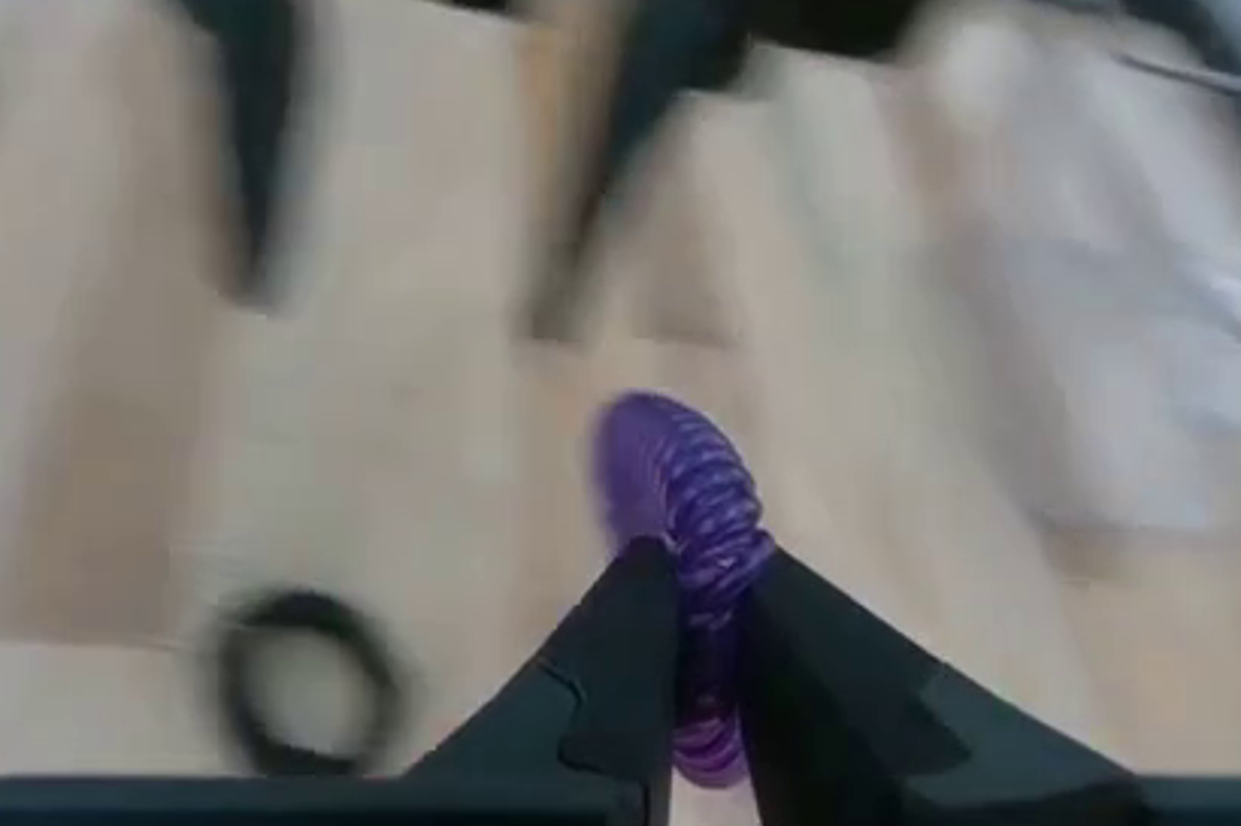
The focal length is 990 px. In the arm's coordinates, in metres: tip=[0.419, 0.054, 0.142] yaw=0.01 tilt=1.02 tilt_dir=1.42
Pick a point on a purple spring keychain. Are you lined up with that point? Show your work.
Purple spring keychain: at (682, 527)
Spot straight below the gripper: (702, 573)
Gap right in the image: about -0.005 m
Gap up in the image: about 0.001 m
Image right, in the arm's axes = (cos(yaw), sin(yaw)) = (cos(0.01), sin(0.01)) = (1.000, 0.010)
Image up, in the arm's axes = (-sin(yaw), cos(yaw)) = (-0.010, 1.000)
Move = gap right * image right + gap up * image up = -0.005 * (1.000, 0.010) + 0.001 * (-0.010, 1.000) = (-0.005, 0.001) m
Target = tip + move = (0.419, 0.054) + (-0.005, 0.001) = (0.414, 0.055) m
Distance to move = sqrt((-0.005)^2 + 0.001^2) = 0.005 m
Lined up (within 0.02 m)? 0.005 < 0.02, so yes
